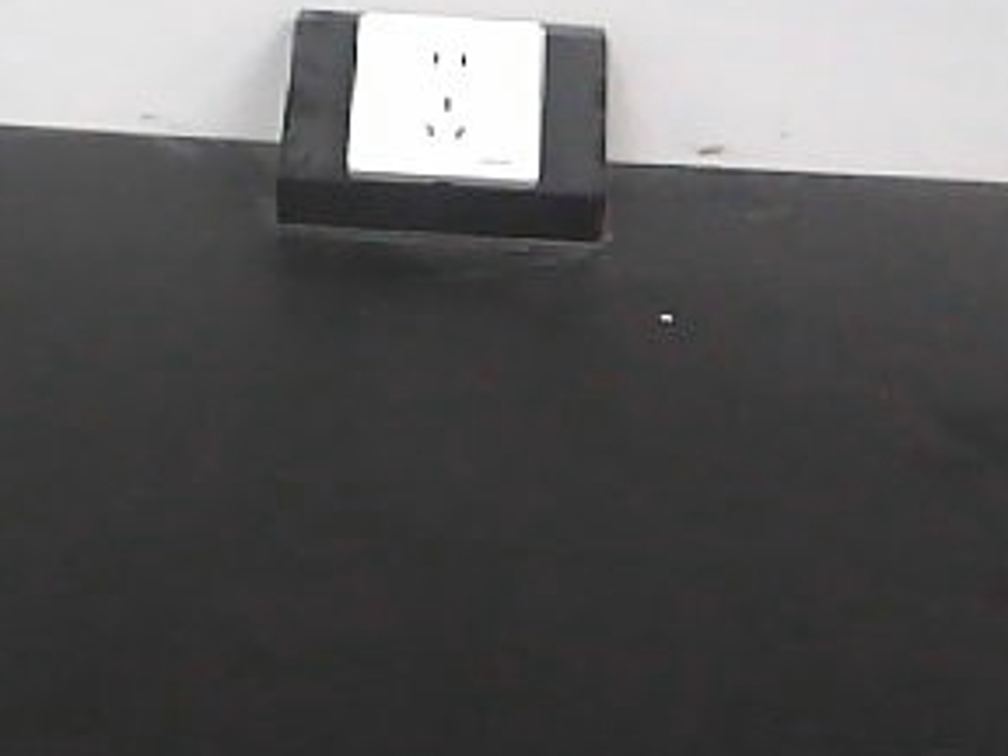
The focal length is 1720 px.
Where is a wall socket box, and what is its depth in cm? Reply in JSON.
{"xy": [432, 124], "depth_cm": 77.3}
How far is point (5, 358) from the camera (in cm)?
66.9
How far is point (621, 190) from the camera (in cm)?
82.3
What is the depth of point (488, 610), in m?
0.555
